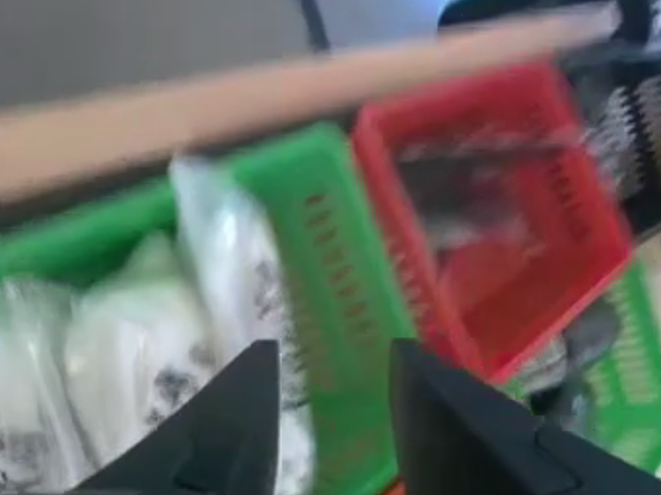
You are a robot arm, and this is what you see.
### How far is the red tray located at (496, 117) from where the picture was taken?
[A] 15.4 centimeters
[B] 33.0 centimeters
[B] 33.0 centimeters

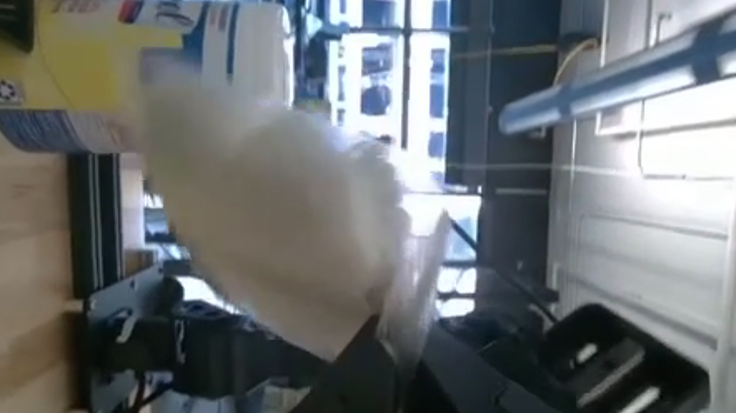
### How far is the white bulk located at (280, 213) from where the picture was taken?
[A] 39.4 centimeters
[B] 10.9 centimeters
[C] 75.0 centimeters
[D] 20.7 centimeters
[B] 10.9 centimeters

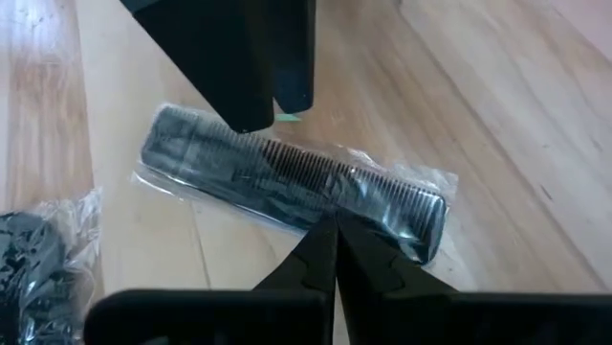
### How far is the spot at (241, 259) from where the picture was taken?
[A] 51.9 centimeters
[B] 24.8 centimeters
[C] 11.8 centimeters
[C] 11.8 centimeters

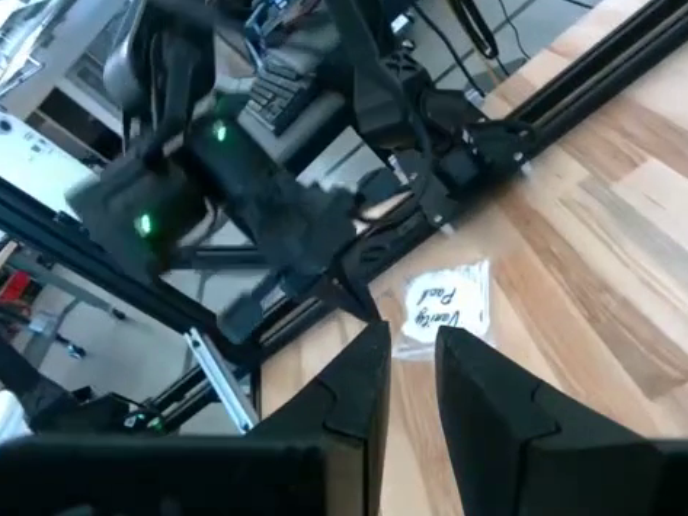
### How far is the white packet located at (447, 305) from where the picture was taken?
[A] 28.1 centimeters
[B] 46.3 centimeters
[B] 46.3 centimeters

